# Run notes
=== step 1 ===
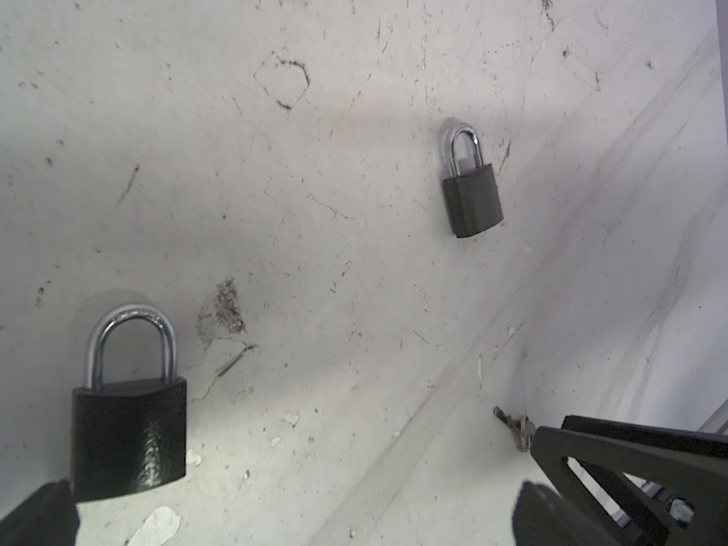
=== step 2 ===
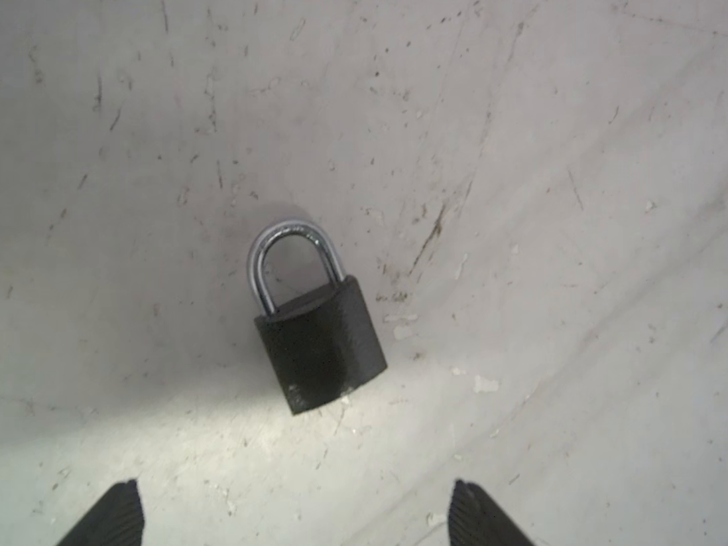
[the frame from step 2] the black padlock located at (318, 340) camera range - 13cm
